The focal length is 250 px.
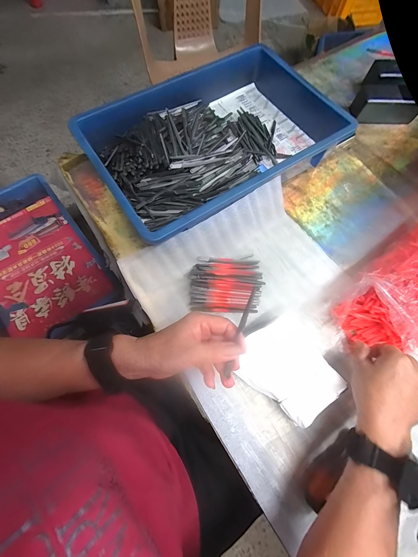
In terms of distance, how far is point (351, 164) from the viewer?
498mm

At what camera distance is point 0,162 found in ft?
3.549

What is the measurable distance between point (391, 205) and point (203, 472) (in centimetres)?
58.0

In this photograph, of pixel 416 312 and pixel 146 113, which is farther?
pixel 146 113

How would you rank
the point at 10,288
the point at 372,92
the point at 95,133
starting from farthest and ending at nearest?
the point at 10,288, the point at 372,92, the point at 95,133

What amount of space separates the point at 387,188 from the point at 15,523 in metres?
0.661

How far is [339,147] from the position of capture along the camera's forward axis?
1.676 ft

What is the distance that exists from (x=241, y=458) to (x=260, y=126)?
58.6 centimetres

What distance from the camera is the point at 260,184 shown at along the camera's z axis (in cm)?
39.4

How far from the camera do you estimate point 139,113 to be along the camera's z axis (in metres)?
0.471

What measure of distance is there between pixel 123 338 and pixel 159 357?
5.0cm

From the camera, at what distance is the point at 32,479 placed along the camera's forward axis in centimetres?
16.6

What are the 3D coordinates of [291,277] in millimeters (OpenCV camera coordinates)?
(136, -1, 408)

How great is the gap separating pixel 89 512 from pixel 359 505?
0.737 feet

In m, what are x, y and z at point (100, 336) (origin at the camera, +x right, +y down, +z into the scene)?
(-0.116, 0.062, 0.265)

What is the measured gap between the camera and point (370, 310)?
1.196 feet

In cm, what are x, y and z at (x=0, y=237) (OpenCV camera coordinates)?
(-56.4, -11.1, 66.8)

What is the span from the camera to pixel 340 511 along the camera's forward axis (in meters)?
0.221

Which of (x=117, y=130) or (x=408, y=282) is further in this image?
(x=117, y=130)

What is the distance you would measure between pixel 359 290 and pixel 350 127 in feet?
0.995

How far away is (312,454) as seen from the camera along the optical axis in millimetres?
324

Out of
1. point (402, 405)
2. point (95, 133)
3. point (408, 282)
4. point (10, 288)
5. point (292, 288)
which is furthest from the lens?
point (10, 288)

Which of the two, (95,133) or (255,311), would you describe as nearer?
(255,311)
